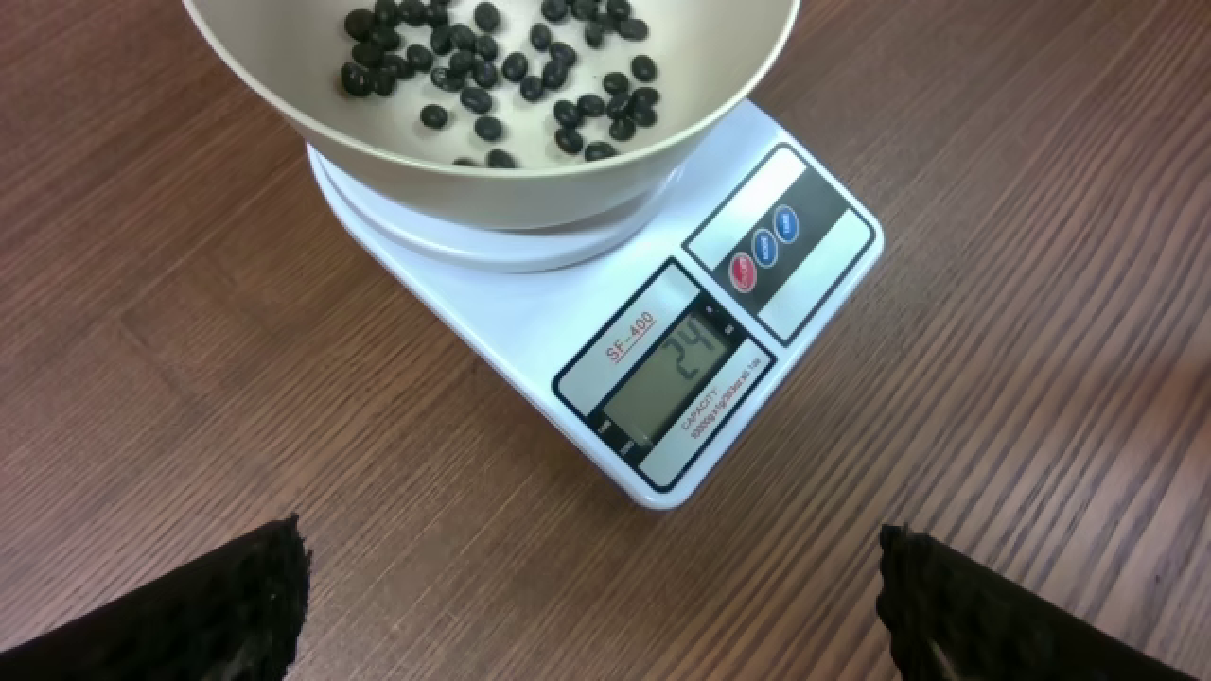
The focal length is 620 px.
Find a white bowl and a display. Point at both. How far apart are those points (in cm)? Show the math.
White bowl: at (279, 38), depth ≈ 18.4 cm
Display: at (674, 371), depth ≈ 22.1 cm
Offset across the image ≈ 16.1 cm
Depth offset = 22.1 - 18.4 = 3.7 cm
Distance = sqrt(offset across the image^2 + depth offset^2) = sqrt(16.1^2 + 3.7^2) = 16.5 cm
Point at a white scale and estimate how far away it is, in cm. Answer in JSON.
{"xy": [646, 314], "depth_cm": 22.3}
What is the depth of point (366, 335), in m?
0.230
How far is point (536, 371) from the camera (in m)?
0.212
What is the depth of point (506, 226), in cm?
18.1
